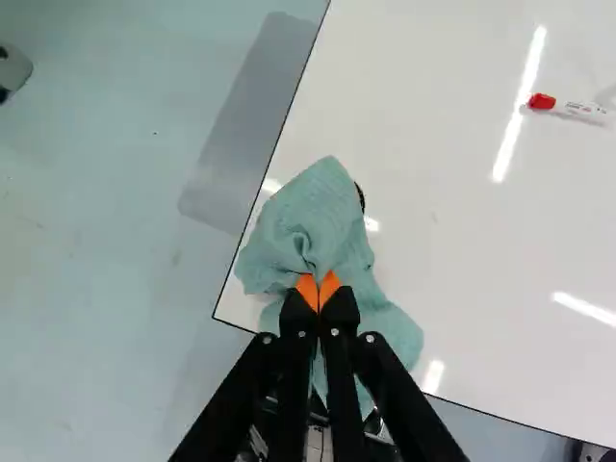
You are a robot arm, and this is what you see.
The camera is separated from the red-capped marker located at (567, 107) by 30cm.
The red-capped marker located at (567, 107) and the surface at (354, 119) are 29cm apart.
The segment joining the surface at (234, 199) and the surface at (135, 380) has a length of 93cm.
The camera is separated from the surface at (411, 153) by 31cm.
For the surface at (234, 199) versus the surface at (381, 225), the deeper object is the surface at (234, 199).
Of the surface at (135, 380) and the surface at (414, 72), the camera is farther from the surface at (135, 380).
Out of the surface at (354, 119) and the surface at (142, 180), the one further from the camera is the surface at (142, 180).
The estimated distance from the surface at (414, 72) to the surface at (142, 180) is 127cm.
